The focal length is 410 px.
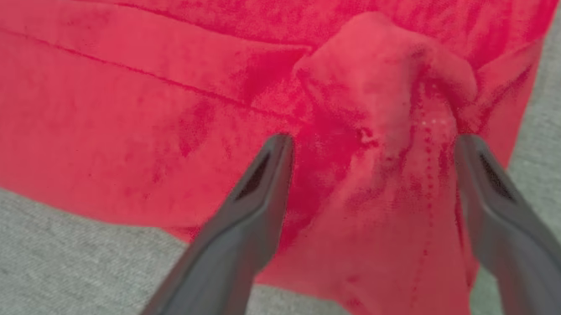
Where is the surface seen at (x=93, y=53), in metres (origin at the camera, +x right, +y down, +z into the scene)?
(-0.057, -0.033, 0.138)

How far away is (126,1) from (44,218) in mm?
74

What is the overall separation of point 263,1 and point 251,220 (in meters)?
0.073

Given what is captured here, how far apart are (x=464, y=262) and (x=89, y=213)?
113 mm

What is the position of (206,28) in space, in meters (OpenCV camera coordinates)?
(-0.022, -0.040, 0.130)

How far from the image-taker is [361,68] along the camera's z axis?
9.3cm

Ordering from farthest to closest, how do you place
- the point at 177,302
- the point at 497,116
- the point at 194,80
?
the point at 194,80 > the point at 497,116 > the point at 177,302

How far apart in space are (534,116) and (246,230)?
0.284ft

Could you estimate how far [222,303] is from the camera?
0.240 feet

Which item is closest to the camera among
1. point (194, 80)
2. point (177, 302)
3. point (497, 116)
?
point (177, 302)

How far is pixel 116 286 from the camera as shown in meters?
0.143

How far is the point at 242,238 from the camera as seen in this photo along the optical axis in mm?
82

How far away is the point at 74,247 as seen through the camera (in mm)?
147

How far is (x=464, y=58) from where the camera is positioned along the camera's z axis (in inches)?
4.27

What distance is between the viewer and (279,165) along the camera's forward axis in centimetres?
9.7

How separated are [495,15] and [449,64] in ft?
0.091

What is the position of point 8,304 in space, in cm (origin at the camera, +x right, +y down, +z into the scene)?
(-8.8, 4.8, 15.6)

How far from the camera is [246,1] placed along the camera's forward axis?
12.7cm

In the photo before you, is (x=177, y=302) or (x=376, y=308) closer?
(x=177, y=302)

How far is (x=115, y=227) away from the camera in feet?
0.466

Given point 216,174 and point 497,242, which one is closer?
point 497,242

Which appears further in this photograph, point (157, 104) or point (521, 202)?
point (157, 104)

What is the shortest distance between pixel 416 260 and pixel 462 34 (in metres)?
0.064
